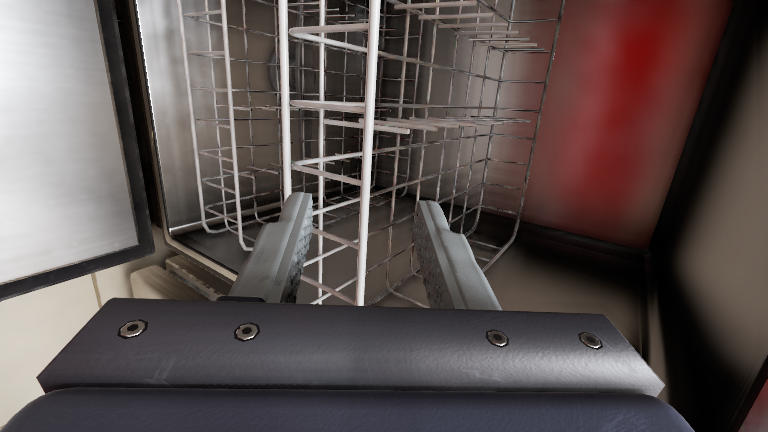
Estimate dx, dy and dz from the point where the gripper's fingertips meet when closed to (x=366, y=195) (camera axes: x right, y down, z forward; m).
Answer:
(-0.002, -0.013, 0.058)

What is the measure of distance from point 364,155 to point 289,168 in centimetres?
7.6

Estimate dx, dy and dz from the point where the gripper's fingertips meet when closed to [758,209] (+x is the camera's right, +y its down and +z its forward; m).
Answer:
(0.275, -0.004, 0.083)

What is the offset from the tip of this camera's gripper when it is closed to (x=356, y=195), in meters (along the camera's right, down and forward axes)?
(-0.060, -0.051, 0.714)

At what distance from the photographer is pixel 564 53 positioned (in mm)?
631

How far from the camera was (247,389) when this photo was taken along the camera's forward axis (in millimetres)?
58

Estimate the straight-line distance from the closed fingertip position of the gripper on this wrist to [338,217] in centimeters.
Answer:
52.7

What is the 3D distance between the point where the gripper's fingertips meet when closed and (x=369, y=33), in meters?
0.104

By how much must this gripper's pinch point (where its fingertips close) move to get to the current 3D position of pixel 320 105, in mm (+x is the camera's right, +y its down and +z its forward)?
(-32, -72, 62)

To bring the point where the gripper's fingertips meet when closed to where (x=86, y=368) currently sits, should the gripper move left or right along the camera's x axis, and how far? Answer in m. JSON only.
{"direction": "left", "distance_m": 0.040}

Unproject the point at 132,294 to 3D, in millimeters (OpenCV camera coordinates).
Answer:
(-489, 153, 675)

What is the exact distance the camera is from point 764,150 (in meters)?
0.266

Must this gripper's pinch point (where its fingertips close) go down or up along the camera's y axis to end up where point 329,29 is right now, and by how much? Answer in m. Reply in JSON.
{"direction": "up", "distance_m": 0.111}

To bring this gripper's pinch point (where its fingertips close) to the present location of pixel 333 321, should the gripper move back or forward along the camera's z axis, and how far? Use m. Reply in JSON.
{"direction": "back", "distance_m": 0.092}

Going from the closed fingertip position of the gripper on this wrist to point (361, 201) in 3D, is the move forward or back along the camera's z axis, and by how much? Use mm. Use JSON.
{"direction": "forward", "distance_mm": 60}

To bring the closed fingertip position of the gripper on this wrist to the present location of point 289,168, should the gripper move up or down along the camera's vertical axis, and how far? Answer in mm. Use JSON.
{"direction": "up", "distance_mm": 35}

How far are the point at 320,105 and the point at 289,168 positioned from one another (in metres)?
0.058

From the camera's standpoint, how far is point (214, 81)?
1.723 feet

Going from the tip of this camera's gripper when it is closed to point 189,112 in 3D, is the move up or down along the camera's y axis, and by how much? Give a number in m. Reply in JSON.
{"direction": "up", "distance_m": 0.150}
